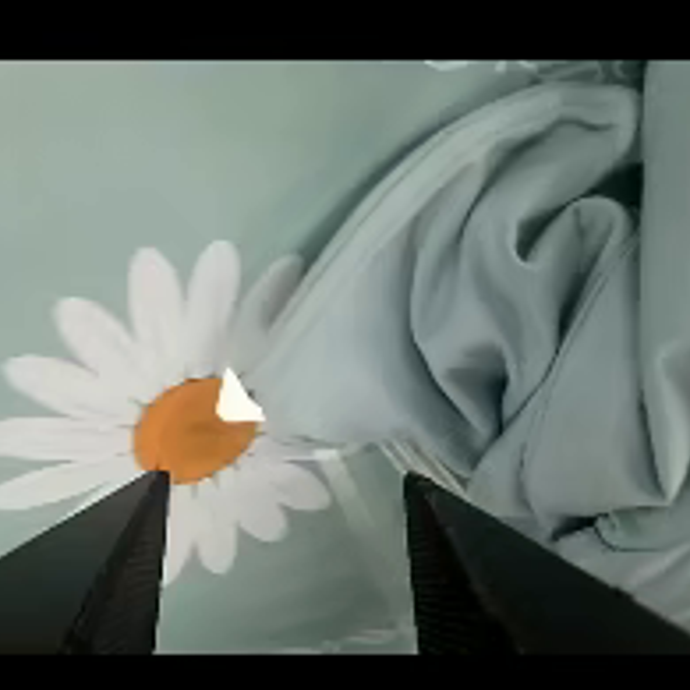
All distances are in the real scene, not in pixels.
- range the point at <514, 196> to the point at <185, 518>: 0.139 m
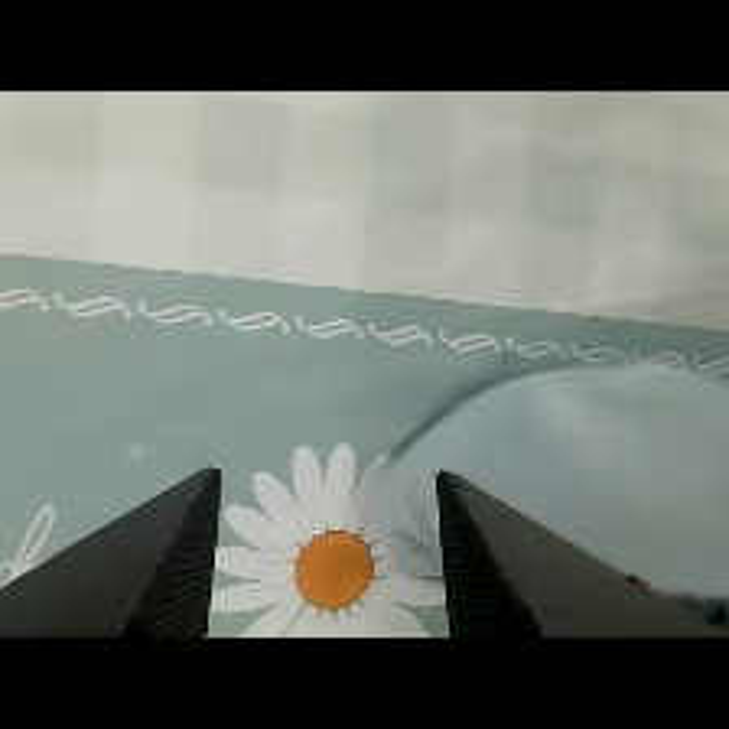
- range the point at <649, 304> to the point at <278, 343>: 0.189 m
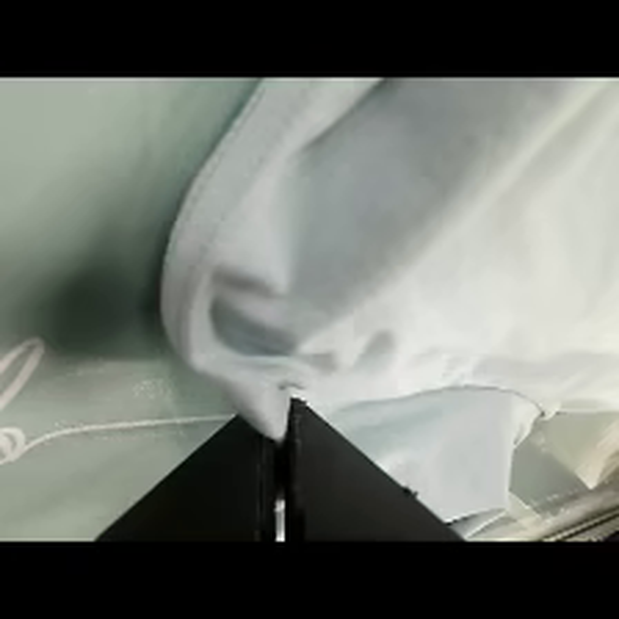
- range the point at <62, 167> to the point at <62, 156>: 0.002 m
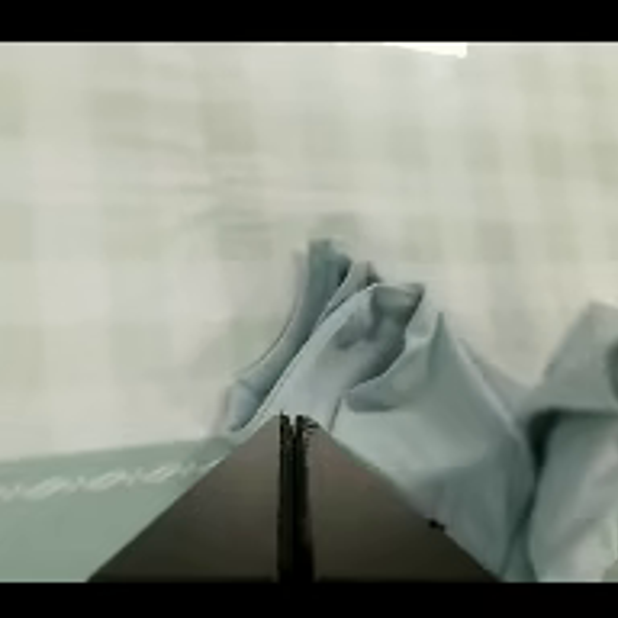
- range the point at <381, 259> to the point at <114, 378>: 0.221 m
